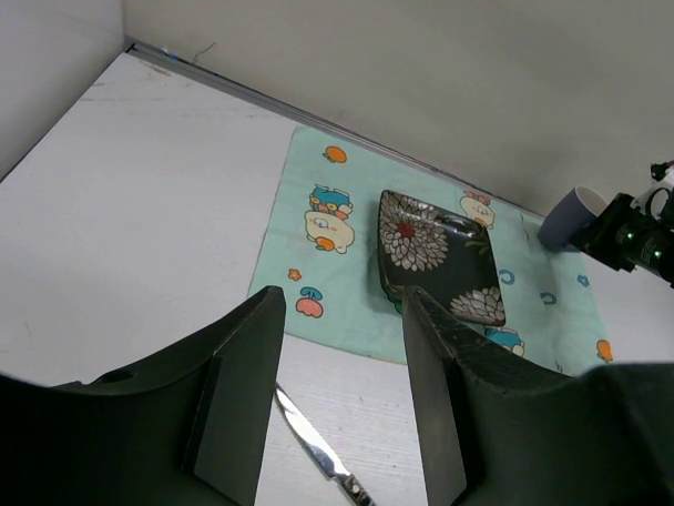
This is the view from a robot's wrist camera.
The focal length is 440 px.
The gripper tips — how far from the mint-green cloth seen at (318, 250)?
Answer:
40.9 cm
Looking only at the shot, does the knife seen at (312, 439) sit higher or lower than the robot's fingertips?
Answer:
lower
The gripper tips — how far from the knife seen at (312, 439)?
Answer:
32.0 cm
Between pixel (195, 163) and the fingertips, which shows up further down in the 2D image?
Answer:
the fingertips
